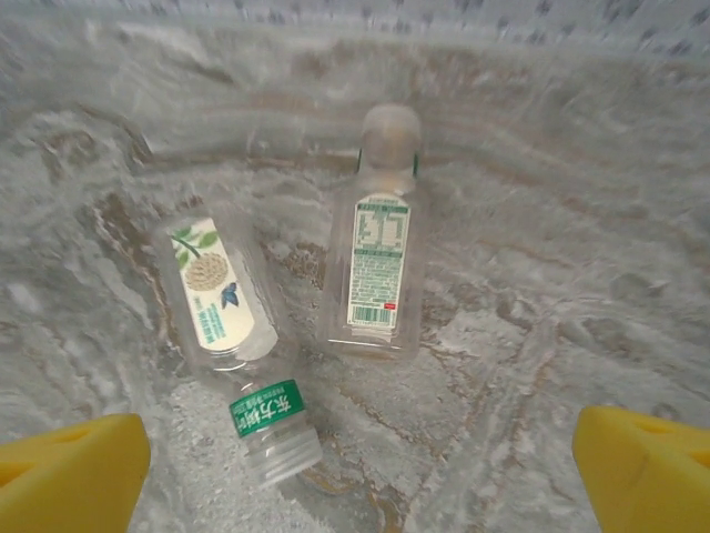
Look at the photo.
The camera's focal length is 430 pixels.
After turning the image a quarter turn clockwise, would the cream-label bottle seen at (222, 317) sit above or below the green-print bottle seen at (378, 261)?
Above.
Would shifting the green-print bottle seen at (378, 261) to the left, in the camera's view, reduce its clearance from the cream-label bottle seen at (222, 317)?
Yes.
